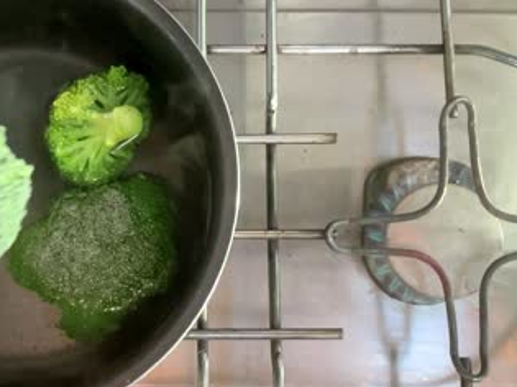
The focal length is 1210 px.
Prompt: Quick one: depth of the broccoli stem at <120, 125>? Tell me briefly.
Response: The camera is 52.7 cm from the broccoli stem at <120, 125>.

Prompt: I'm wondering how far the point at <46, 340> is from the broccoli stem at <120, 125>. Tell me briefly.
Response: About 10.2 cm.

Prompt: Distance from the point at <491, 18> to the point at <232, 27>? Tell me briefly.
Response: Around 11.8 cm.

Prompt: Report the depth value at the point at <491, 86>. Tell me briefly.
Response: I'd say 54.4 cm.

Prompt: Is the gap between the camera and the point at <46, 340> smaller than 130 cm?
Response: Yep

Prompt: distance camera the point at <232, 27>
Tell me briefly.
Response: The camera is 55.1 cm from the point at <232, 27>.

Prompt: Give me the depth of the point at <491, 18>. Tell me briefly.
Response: About 55.1 cm from the camera.

